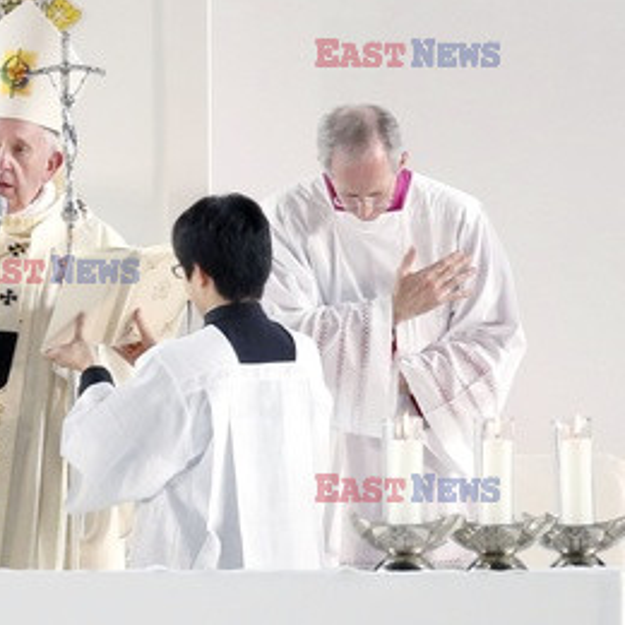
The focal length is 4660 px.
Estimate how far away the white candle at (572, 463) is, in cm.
1063.5
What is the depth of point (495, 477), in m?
10.642
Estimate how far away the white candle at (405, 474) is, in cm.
1064.8
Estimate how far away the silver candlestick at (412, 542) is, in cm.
1048.3
